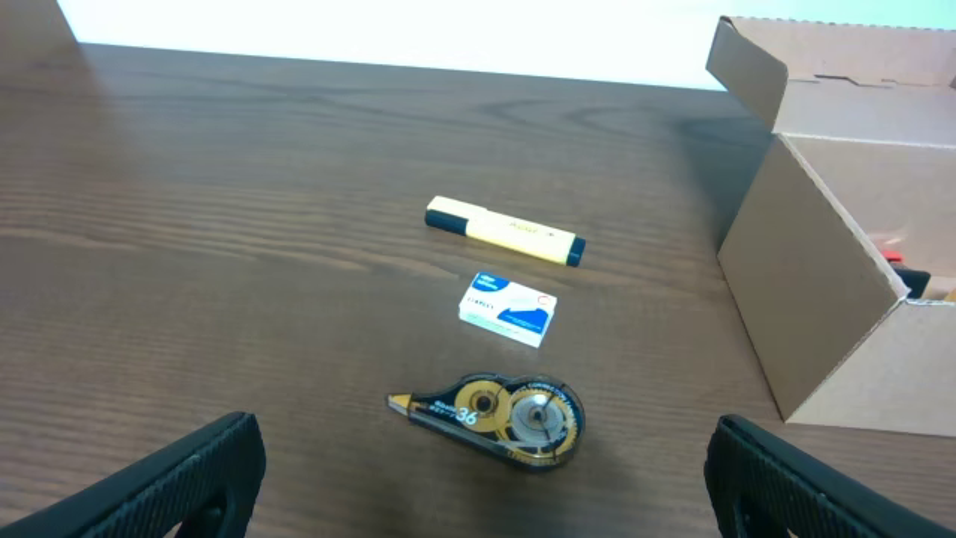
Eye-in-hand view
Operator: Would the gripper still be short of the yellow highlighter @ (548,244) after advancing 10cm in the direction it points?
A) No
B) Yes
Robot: B
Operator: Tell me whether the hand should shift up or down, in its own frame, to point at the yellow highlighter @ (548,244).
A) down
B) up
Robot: A
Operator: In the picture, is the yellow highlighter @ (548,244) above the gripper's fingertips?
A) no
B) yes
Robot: B
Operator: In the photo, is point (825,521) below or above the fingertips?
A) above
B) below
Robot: B
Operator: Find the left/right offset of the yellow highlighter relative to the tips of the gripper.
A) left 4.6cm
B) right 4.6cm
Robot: B
